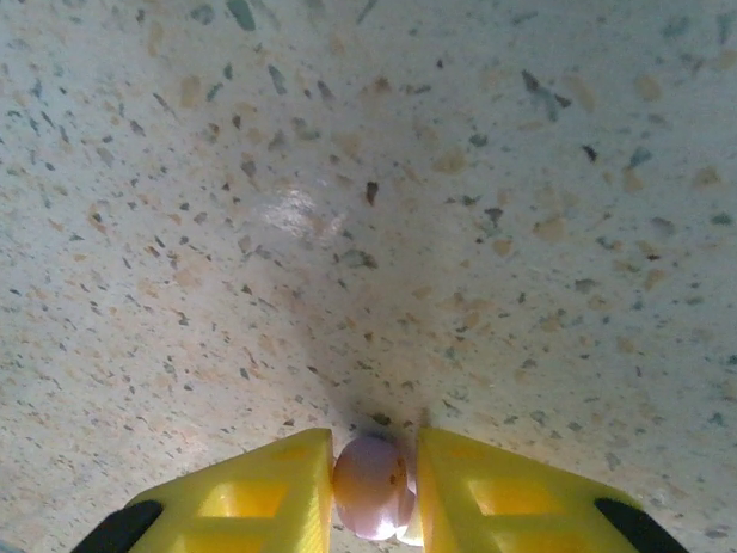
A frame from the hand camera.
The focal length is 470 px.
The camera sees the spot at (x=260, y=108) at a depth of 2.7in.
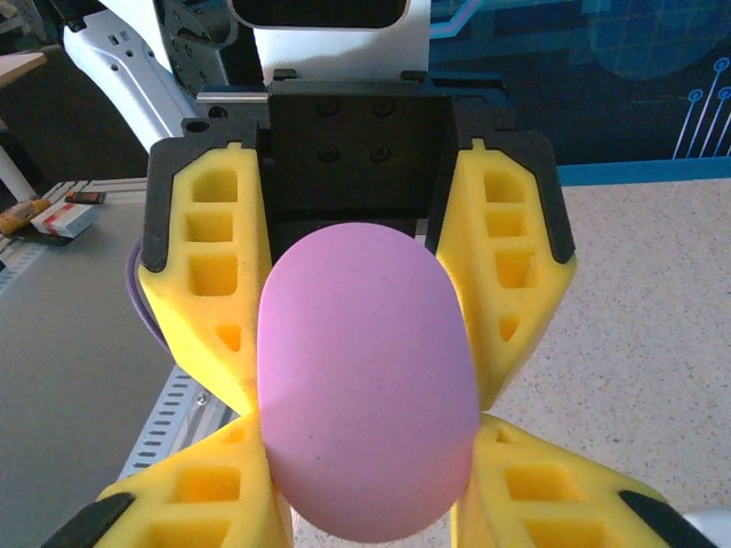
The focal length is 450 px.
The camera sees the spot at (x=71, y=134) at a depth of 69.7in.
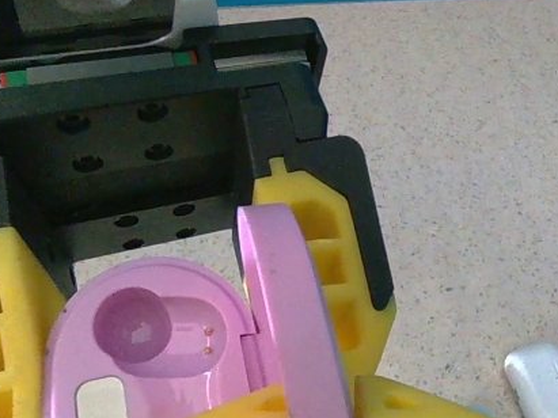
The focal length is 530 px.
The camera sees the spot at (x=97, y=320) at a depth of 4.2in.
